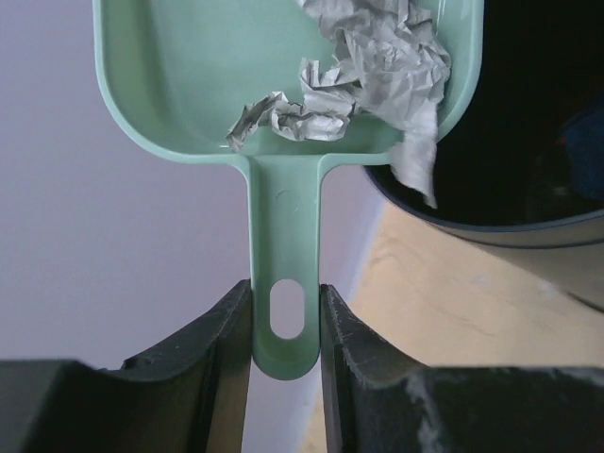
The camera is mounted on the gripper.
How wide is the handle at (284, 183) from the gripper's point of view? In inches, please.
About 1.0 in.
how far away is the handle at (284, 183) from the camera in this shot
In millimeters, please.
About 134 mm.
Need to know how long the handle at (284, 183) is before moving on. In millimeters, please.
About 84 mm.
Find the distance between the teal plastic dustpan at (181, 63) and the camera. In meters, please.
About 0.154 m.
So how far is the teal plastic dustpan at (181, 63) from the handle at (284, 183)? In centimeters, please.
About 7.2 cm.
